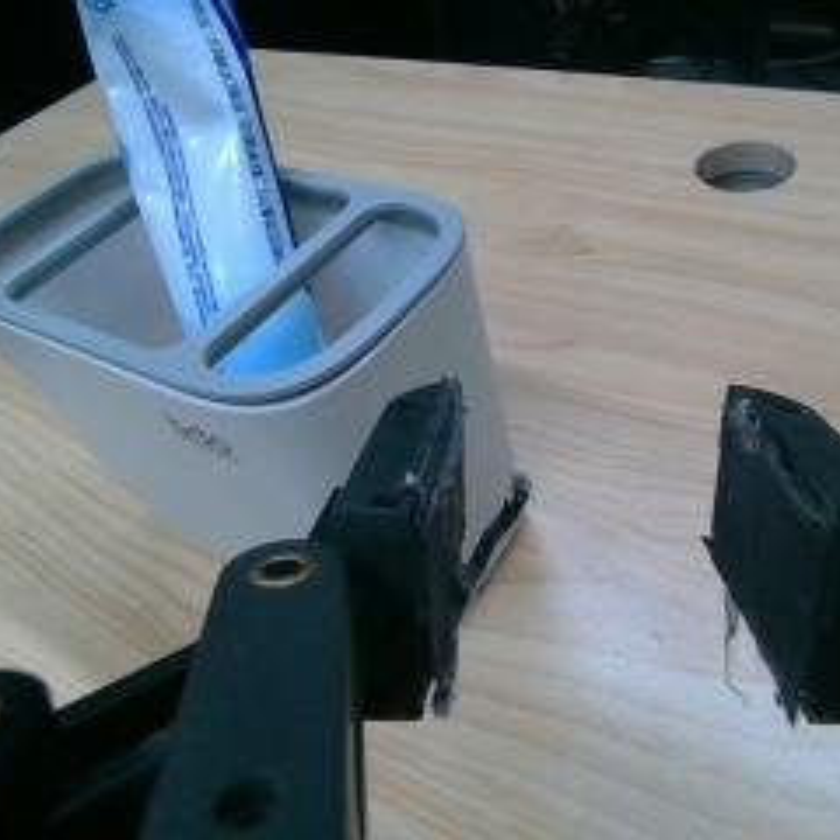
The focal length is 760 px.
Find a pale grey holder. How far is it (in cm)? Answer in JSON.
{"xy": [229, 446], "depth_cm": 16.8}
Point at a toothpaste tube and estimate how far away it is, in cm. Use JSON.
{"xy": [173, 75], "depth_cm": 18.7}
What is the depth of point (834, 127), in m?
0.395
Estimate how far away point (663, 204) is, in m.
0.371
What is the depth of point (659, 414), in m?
0.282
